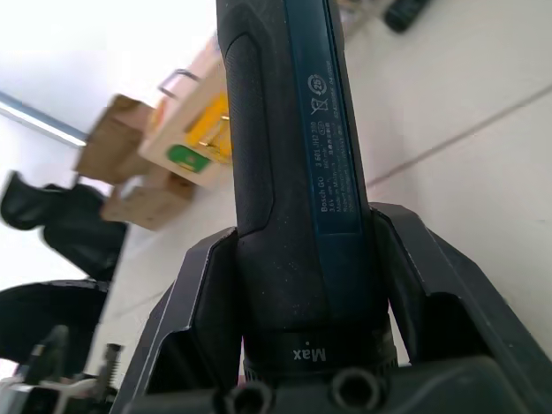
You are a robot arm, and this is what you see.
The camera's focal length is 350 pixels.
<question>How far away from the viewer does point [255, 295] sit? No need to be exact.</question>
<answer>8 cm.</answer>
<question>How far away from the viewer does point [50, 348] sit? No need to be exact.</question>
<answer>28 cm.</answer>
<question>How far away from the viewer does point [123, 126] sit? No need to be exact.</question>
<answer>68 cm.</answer>
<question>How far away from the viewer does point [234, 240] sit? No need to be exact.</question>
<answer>9 cm.</answer>
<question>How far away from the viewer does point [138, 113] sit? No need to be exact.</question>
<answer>66 cm.</answer>
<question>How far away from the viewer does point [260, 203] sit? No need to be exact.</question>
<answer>8 cm.</answer>
